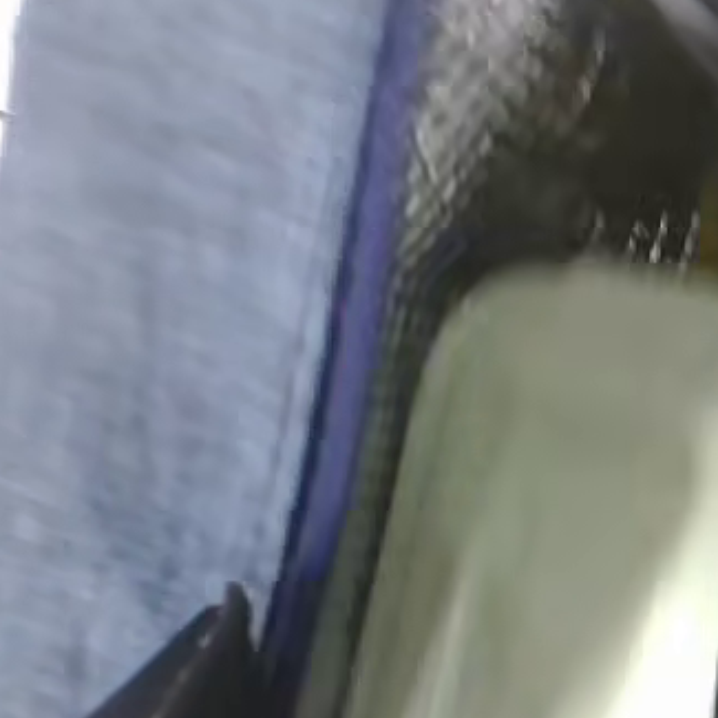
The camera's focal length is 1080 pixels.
For the fingers to line up with the bag near (160, 387), the hand should shift 3.9 centimeters to the left.
The approach-axis offset between the TCP and the bag near (160, 387) is 2.4 centimeters.
